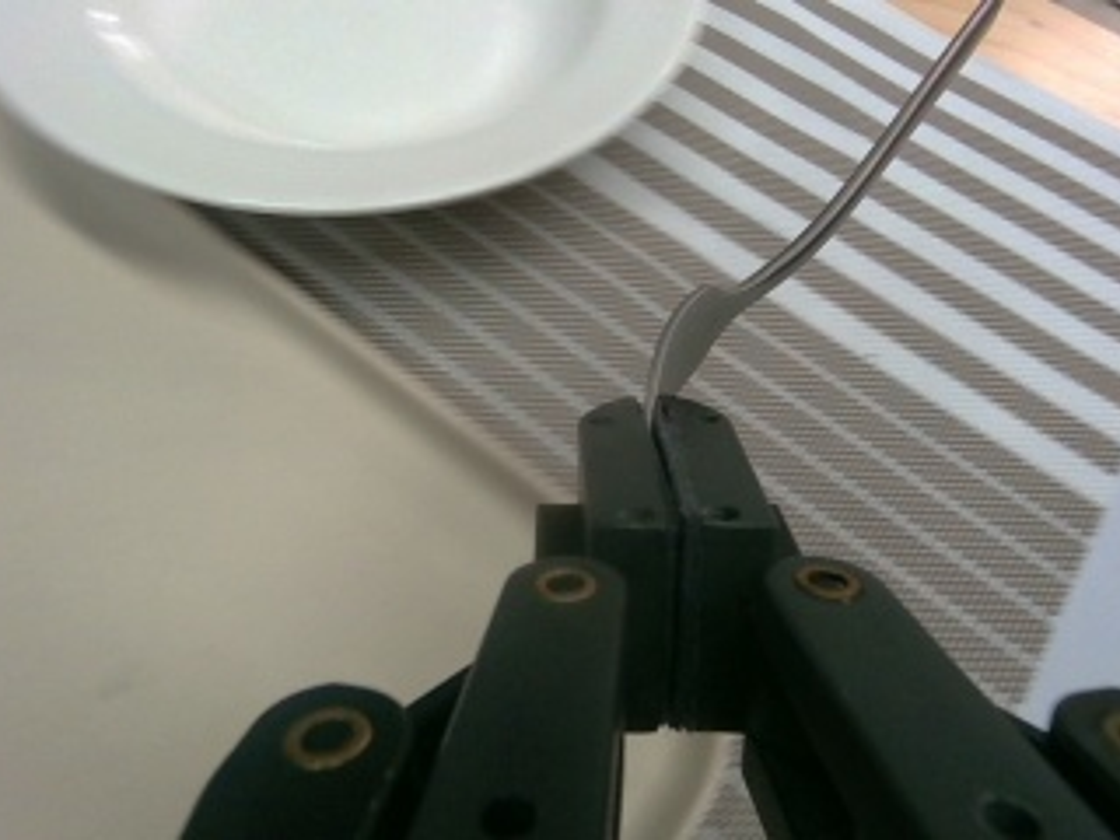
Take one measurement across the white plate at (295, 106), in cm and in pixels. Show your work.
True span ≈ 15.7 cm
Edge pixels: (12, 106), (642, 106)
Span in pixels = 642 − 12 = 630 px
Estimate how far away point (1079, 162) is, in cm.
25.4
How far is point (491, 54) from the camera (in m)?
0.244
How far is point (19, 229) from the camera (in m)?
0.202
